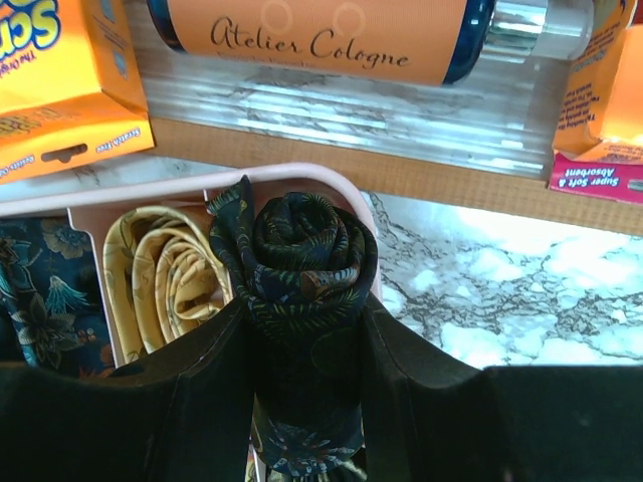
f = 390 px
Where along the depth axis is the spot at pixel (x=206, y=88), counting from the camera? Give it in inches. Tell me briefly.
The camera is separated from the spot at pixel (x=206, y=88) by 8.8 in.
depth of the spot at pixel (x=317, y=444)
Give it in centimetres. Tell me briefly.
Along the camera's viewing axis, the spot at pixel (x=317, y=444) is 12.4 cm out.
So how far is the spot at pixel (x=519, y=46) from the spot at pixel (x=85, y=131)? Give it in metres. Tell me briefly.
Between the spot at pixel (x=519, y=46) and the spot at pixel (x=85, y=131), the distance is 0.212 m.
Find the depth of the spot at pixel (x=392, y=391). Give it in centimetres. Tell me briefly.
The spot at pixel (x=392, y=391) appears at a camera distance of 6.6 cm.
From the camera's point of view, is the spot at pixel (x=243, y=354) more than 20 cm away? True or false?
False.
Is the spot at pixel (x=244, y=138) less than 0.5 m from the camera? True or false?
True.
